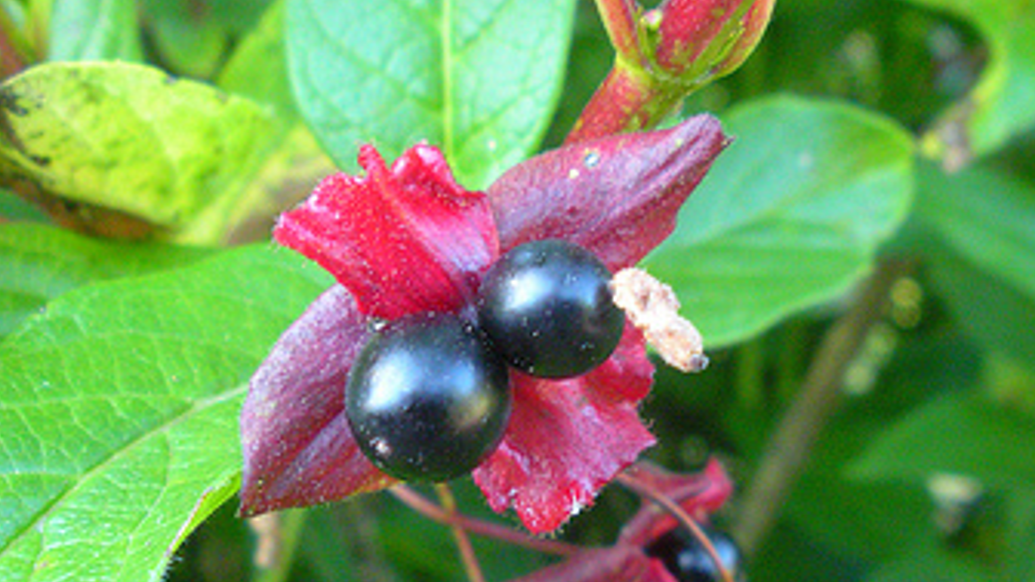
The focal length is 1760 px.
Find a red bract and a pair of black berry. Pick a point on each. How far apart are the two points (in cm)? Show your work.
Red bract: at (445, 269), depth ≈ 9.7 cm
Pair of black berry: at (472, 358), depth ≈ 9.4 cm
Difference in the image plane ≈ 0.5 cm
Depth difference = 9.7 - 9.4 = 0.3 cm
Distance = sqrt(difference in the image plane^2 + depth difference^2) = sqrt(0.5^2 + 0.3^2) = 0.6 cm
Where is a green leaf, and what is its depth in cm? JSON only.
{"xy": [90, 133], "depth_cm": 11.4}
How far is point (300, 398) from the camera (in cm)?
9.5
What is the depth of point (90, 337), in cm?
10.2
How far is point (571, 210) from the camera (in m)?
0.097
